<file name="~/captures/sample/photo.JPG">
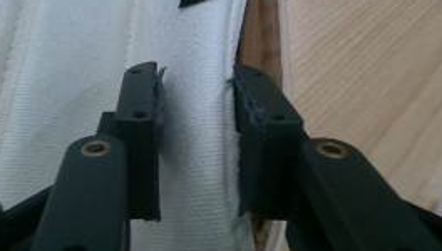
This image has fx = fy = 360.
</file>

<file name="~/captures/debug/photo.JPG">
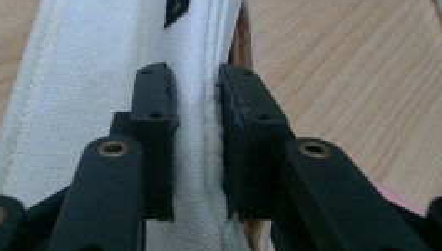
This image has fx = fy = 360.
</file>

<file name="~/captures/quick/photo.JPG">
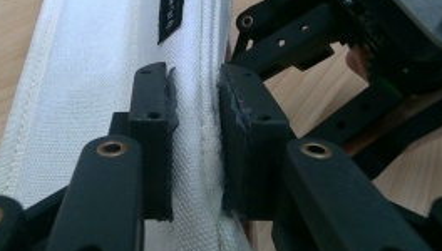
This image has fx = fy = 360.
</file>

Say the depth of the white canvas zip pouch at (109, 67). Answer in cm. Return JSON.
{"estimate_cm": 18.7}
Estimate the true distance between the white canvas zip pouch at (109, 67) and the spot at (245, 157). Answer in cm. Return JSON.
{"estimate_cm": 12.6}
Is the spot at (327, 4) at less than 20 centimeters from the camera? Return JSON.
{"estimate": true}
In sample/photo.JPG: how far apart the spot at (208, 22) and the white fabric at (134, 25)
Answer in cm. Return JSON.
{"estimate_cm": 4.6}
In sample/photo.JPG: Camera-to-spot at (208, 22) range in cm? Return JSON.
{"estimate_cm": 11.9}
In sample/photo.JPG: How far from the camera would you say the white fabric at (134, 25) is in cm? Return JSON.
{"estimate_cm": 15.0}
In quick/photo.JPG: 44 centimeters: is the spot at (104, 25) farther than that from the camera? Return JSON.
{"estimate": false}
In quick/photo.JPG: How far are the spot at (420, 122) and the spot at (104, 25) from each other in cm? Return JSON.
{"estimate_cm": 16.0}
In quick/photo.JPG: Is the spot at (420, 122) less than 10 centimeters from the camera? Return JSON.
{"estimate": false}
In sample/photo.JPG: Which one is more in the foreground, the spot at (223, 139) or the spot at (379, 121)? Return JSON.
{"estimate": "spot at (223, 139)"}
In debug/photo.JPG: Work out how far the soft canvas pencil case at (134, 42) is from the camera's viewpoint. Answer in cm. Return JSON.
{"estimate_cm": 18.3}
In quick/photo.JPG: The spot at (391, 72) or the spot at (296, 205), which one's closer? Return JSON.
{"estimate": "spot at (296, 205)"}
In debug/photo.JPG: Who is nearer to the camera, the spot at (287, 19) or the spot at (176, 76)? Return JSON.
{"estimate": "spot at (176, 76)"}
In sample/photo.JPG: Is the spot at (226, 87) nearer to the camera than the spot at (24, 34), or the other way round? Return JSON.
{"estimate": "spot at (226, 87)"}
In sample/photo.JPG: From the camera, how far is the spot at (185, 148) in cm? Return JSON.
{"estimate_cm": 10.4}
